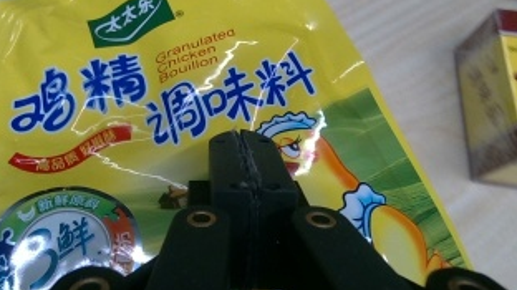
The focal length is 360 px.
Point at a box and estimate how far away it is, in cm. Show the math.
Position in the image: (507, 52)
Endpoints: (507, 10), (507, 183)
Size in the image = 183 − 10 = 173 px
Actual size ≈ 6.1 cm
Depth = focal length × actual size ÷ size in the image = 360 × 6.1 ÷ 173 = 12.7 cm
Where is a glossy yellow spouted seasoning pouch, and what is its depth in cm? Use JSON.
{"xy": [171, 42], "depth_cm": 12.8}
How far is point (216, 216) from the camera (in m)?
0.072
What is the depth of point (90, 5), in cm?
14.2
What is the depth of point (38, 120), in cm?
11.4
